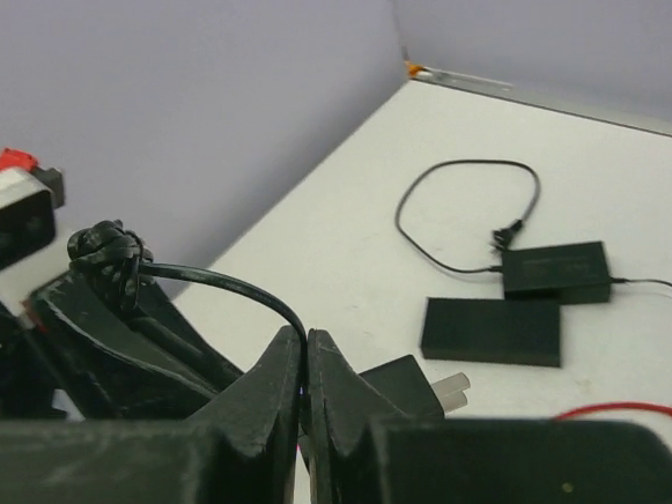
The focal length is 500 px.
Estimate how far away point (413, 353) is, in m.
0.566
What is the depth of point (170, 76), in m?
0.669
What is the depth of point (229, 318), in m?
0.702
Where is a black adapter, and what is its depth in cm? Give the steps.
Pixel: (560, 272)
Edges: (555, 246), (559, 302)
Span in pixels = √((559 − 555)² + (302 − 246)²) = 56 px
Actual span ≈ 6.1 cm
Distance = focal length × actual span / span in pixels = 500 × 6.1 / 56 = 54.5 cm
